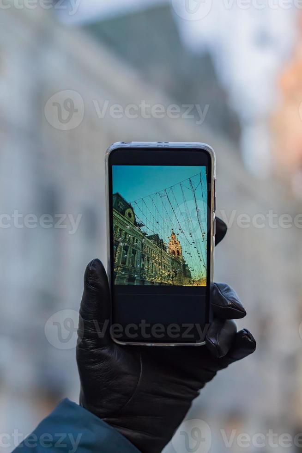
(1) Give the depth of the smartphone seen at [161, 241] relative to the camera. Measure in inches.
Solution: 18 inches
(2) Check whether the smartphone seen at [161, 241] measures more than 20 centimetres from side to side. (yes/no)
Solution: no
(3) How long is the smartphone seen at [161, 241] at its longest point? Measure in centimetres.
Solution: 15 centimetres
